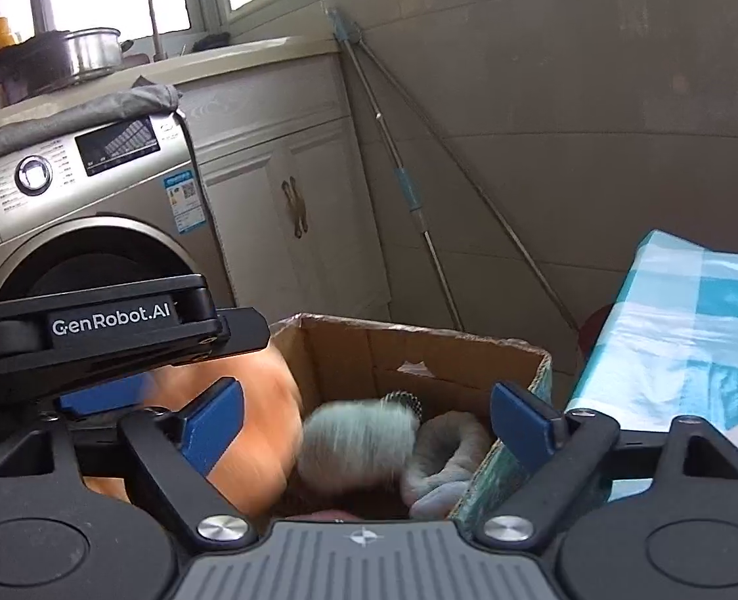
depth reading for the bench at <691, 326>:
0.270 m
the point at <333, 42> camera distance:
1.077 m
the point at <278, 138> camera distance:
1.031 m
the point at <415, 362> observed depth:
0.350 m
